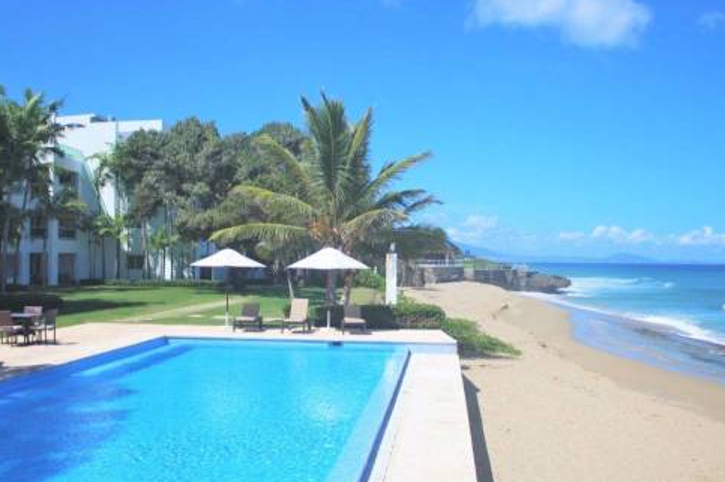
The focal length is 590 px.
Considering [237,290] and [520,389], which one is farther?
[237,290]

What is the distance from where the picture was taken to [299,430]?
7854mm

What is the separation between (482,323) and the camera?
24.4 meters

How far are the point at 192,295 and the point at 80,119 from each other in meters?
23.3

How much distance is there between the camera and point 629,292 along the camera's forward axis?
63.7 metres

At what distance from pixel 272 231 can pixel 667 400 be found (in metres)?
10.6

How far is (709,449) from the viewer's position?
856 cm

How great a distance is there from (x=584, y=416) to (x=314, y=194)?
9.76 meters

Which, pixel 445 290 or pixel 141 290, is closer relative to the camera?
pixel 141 290

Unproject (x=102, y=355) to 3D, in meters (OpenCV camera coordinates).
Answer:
(-5.27, 2.32, 11.93)

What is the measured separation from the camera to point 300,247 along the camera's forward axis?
689 inches

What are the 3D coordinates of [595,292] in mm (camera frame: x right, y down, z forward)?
(25369, 5577, 63760)

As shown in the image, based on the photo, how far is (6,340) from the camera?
13.6 metres

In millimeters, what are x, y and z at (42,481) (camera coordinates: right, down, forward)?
(-3334, 2506, 6096)

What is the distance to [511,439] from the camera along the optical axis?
821 centimetres

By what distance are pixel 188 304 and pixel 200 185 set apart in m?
10.8

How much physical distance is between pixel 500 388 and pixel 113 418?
22.4 ft

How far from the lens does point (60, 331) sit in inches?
614

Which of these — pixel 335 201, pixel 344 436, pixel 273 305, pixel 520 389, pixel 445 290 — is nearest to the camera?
pixel 344 436

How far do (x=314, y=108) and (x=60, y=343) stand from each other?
8927mm

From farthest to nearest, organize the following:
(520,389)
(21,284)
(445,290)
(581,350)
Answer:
(445,290) > (21,284) > (581,350) > (520,389)

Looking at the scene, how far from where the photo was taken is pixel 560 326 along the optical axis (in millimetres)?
27791
